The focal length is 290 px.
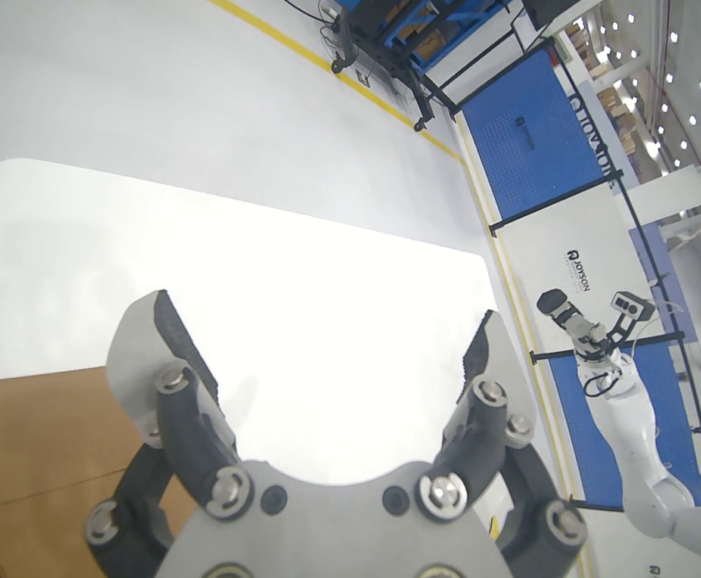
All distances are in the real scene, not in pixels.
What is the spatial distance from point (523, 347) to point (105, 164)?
338.0cm

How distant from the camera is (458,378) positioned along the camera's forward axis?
0.593m

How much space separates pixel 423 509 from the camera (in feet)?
0.181

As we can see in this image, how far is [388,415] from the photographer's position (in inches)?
16.46

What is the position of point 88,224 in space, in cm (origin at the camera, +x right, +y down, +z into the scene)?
(-21.3, -5.3, 21.5)

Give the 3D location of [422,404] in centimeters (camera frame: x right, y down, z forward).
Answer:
(12.3, 19.8, 48.5)

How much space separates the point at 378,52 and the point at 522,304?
262.9 centimetres

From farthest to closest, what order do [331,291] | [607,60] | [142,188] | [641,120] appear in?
[607,60] > [641,120] > [331,291] > [142,188]

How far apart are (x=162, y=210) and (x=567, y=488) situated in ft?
12.637

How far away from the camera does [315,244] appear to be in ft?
1.313

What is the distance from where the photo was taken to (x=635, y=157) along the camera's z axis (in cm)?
259.4

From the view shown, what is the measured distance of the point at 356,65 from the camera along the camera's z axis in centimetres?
210.7

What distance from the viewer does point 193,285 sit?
0.264m

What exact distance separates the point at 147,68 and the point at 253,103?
42.5cm

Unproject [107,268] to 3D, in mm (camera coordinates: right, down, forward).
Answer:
(-196, -17, 217)

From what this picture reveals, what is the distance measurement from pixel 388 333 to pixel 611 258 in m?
3.010

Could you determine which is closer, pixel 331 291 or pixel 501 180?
pixel 331 291

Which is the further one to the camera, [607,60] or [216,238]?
[607,60]

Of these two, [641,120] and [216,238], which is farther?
[641,120]

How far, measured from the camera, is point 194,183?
3.129ft

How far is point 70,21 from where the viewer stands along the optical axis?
2.608 ft

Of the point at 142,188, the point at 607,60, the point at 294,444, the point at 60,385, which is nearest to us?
the point at 60,385

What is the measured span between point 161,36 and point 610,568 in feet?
16.074
